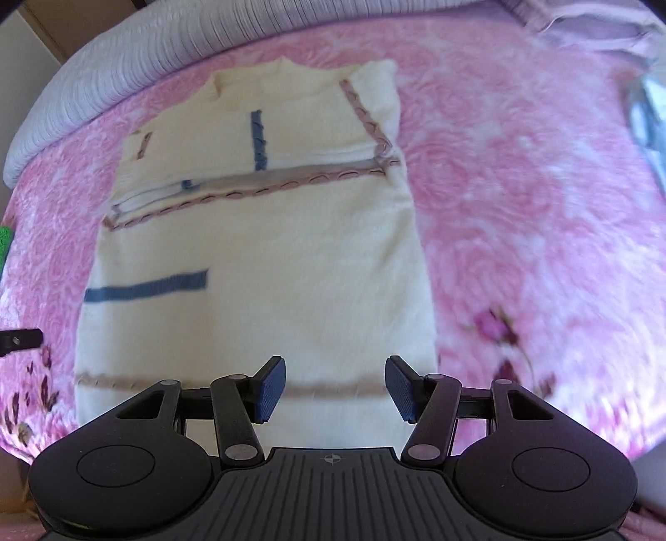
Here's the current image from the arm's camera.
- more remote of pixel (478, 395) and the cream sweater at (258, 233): The cream sweater at (258, 233)
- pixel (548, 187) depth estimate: 0.290 m
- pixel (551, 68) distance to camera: 0.361 m
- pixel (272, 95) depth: 0.393 m
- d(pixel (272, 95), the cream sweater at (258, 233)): 0.247 m
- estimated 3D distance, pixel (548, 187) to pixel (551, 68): 0.347 m
